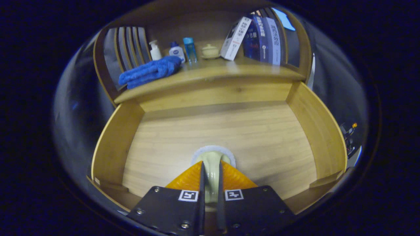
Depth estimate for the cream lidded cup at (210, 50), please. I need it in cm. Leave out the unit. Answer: 32.6
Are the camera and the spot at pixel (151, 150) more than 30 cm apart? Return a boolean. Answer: False
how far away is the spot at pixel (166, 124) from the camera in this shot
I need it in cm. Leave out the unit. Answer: 29.2
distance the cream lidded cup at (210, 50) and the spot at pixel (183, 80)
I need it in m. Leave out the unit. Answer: 0.246
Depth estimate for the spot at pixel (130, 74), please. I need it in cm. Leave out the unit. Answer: 20.6
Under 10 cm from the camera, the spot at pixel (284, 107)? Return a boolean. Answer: False
